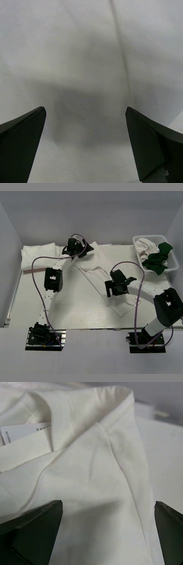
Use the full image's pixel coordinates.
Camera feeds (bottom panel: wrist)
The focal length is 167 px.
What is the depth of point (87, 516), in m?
0.17
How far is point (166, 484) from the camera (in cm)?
32.0
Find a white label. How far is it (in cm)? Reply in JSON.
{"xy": [26, 431], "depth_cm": 13.6}
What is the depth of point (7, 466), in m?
0.13
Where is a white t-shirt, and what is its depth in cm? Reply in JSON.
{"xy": [99, 509], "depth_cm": 17.7}
